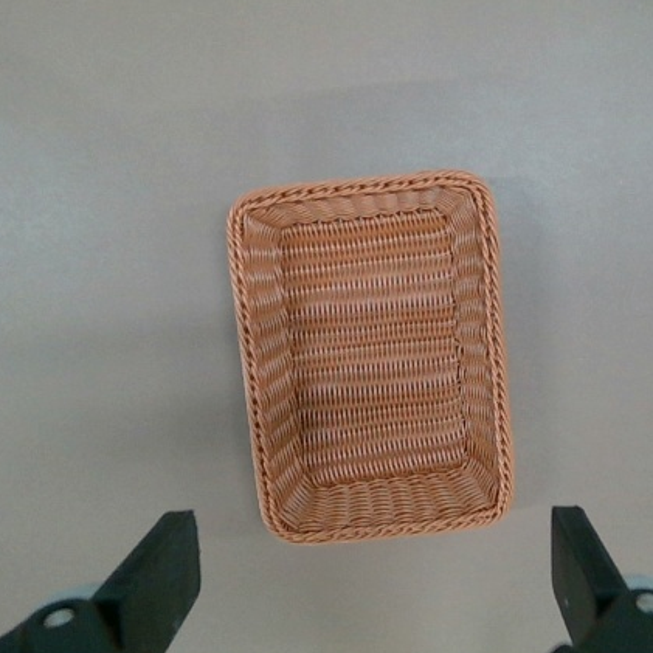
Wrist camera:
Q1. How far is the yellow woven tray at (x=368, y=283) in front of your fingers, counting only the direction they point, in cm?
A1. 44.7 cm

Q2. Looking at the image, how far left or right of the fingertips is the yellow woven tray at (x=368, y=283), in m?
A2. 0.032 m to the left

